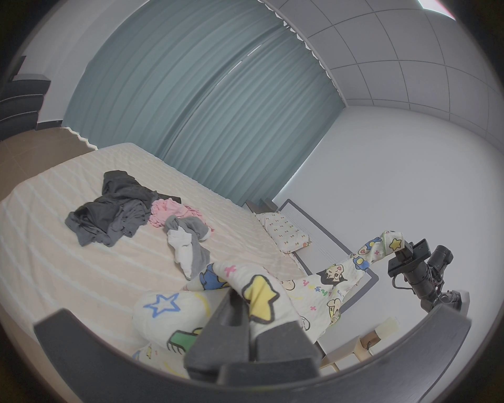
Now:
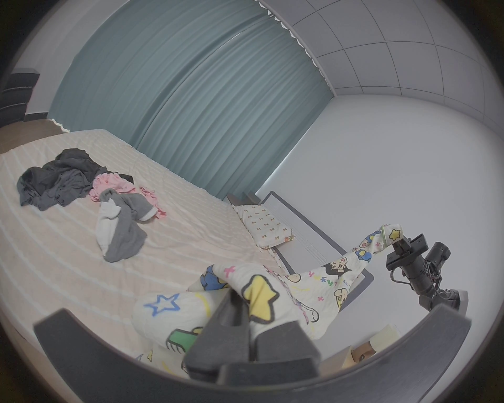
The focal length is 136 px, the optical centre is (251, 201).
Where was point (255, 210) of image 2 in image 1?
[275, 217]
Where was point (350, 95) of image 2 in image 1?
[361, 106]
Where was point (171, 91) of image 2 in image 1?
[195, 105]
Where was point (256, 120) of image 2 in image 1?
[274, 132]
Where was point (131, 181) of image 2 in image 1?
[181, 202]
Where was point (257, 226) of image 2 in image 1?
[279, 233]
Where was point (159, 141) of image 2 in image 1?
[185, 153]
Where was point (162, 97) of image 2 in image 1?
[187, 111]
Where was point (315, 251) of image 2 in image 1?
[329, 255]
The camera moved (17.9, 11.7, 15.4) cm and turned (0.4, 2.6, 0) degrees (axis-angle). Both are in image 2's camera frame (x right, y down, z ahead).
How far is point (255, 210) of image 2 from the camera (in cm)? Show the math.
Same point in image 1: (275, 217)
Lens distortion: small
With the camera's turn undone = (275, 217) rotated by (-0.4, -2.6, 0) degrees = (269, 218)
Shift in x = 269 − 255 = 14 px
Pixels from centre = 269 − 251 = 18 px
Depth = (focal length × move right − pixels from centre × move ahead) ÷ shift = (136 × 17.9 − 18 × 15.4) ÷ 14 = (2434.4 − 277.2) ÷ 14 = 2157.2 ÷ 14 = 154.1 cm
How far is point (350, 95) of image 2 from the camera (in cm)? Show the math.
Same point in image 1: (361, 106)
Lens distortion: too large to triangulate
Depth by eye ≈ 150.6 cm
